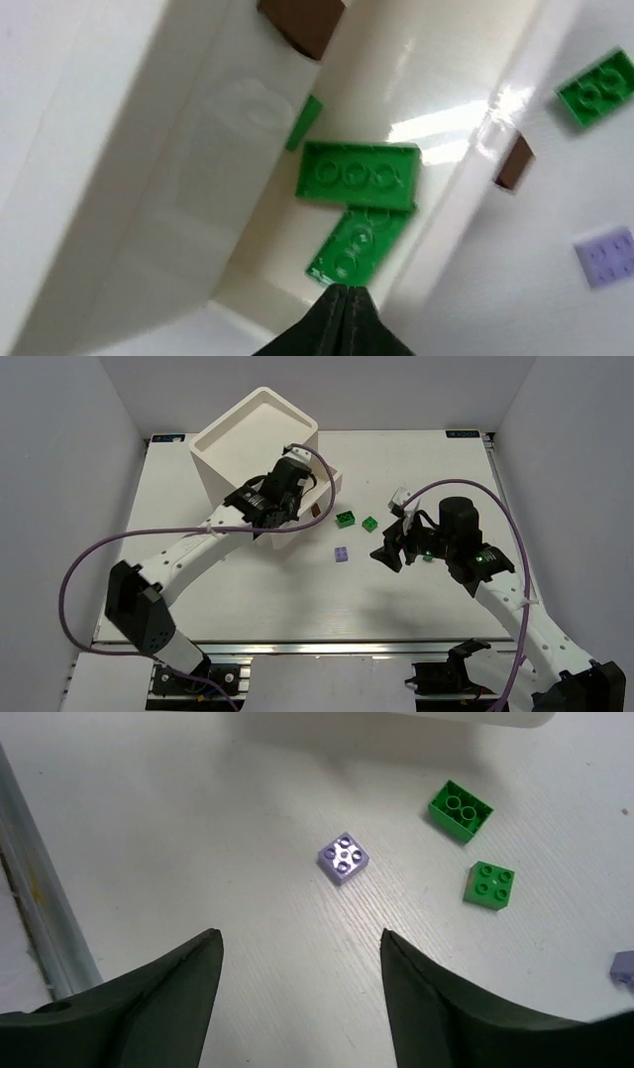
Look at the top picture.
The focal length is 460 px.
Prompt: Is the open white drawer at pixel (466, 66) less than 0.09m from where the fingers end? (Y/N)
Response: N

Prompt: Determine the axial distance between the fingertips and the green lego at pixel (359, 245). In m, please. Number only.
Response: 0.070

